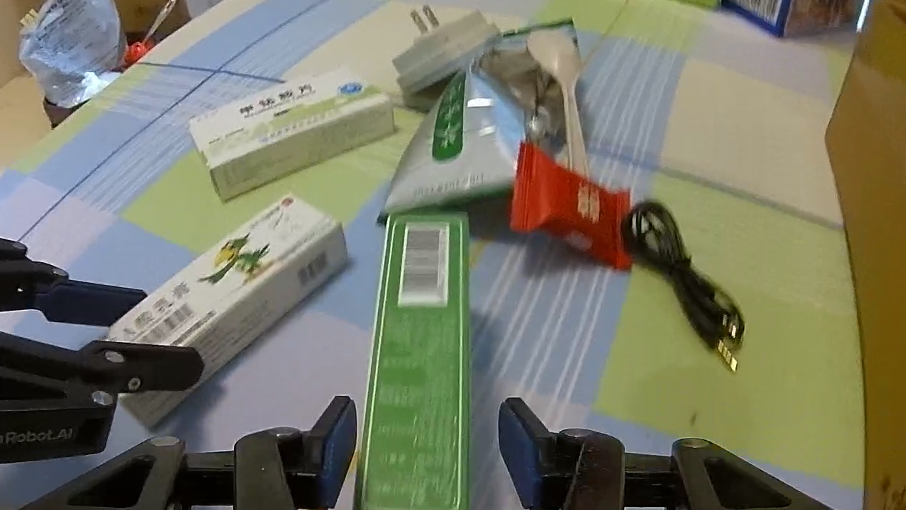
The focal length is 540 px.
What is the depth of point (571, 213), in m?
0.24
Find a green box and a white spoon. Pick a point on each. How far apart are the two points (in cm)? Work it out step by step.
Green box: at (410, 507), depth ≈ 10.4 cm
White spoon: at (556, 53), depth ≈ 30.2 cm
Gap in the image plane ≈ 20.5 cm
Depth gap = 30.2 - 10.4 = 19.8 cm
Total distance = sqrt(gap in the image plane^2 + depth gap^2) = sqrt(20.5^2 + 19.8^2) = 28.5 cm
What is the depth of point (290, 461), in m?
0.09
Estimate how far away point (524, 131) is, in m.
0.28
